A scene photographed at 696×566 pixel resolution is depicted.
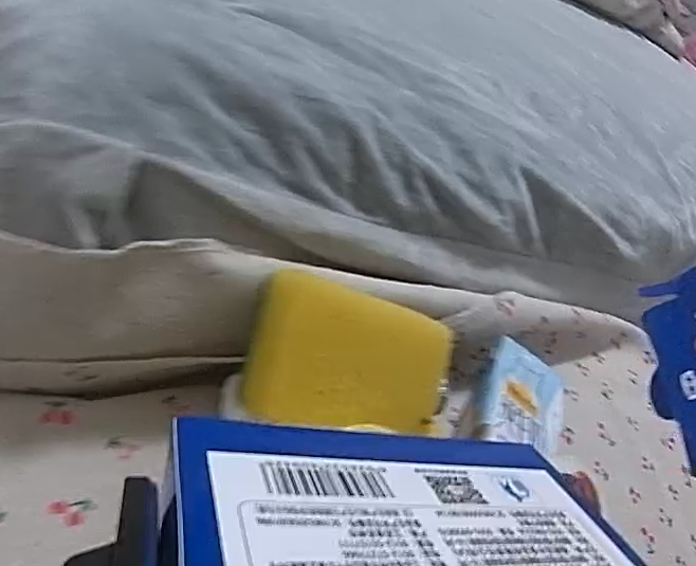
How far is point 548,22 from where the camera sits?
0.890 meters

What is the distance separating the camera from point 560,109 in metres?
0.553

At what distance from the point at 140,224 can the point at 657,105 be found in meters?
0.801

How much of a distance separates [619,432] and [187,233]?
33.2 centimetres

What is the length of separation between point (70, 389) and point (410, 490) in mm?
197

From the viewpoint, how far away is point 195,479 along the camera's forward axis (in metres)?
0.107

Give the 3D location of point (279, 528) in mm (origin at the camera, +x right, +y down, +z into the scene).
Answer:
(-10, 39, 98)

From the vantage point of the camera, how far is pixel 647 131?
2.139 ft

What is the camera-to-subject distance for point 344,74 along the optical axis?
358mm

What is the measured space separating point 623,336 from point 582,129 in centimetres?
18.1

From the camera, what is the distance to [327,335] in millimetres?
256

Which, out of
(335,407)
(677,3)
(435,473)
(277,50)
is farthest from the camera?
(677,3)

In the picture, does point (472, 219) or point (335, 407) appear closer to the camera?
point (335, 407)

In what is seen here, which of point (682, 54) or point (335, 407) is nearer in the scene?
point (335, 407)

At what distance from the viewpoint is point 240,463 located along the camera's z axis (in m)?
0.115

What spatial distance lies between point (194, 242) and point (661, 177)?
495mm

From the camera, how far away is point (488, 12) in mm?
746

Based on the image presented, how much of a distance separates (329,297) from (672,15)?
1584 mm

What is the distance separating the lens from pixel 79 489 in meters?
0.244

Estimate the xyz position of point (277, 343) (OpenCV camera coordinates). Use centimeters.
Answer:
(-2.7, 2.3, 24.7)

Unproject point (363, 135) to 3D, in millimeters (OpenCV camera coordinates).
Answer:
(9, -71, 314)

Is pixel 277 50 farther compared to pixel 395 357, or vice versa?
pixel 277 50

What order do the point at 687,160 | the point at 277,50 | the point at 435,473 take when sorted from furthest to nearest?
the point at 687,160 → the point at 277,50 → the point at 435,473
